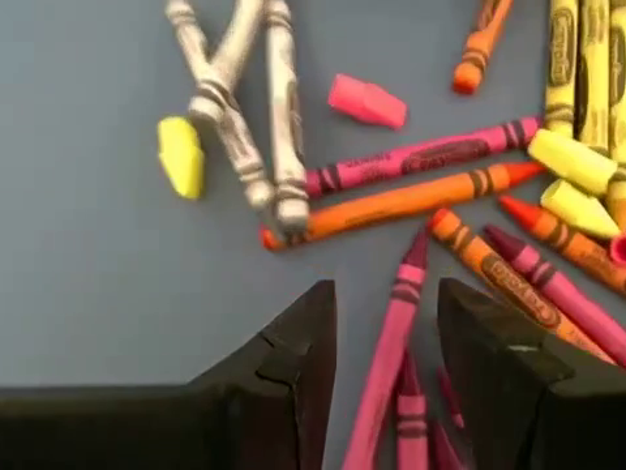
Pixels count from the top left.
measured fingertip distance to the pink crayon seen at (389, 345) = 2.1 cm
